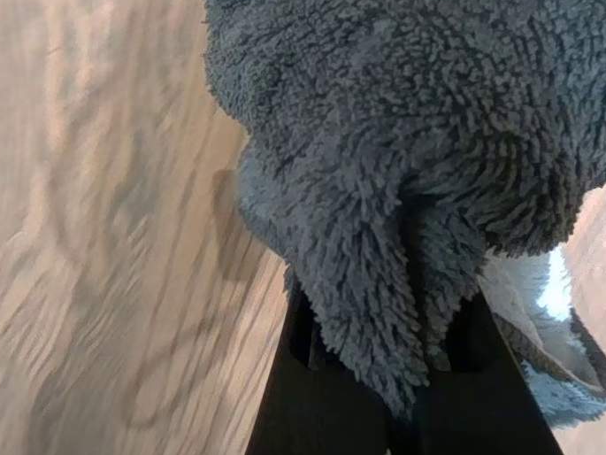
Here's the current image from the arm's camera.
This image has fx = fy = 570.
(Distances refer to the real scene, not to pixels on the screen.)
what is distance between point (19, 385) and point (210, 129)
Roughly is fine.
0.19 m
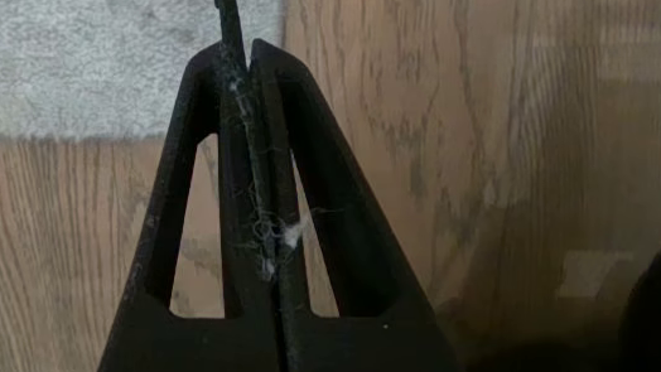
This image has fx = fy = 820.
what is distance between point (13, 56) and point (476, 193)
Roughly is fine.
0.31 m
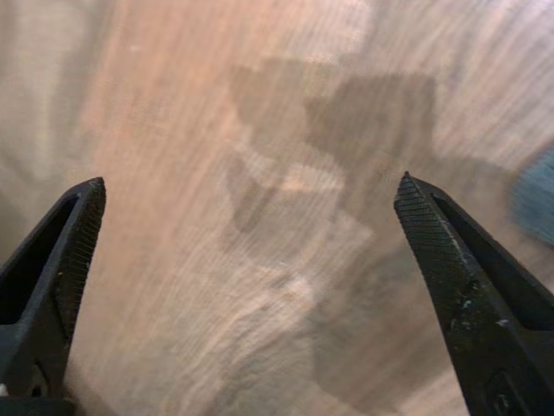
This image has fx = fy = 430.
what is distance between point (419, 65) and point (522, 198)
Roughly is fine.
0.08 m
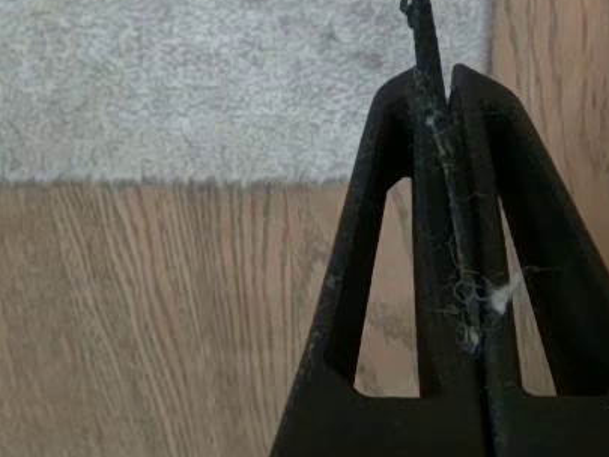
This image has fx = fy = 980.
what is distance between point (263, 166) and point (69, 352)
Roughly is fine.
0.19 m
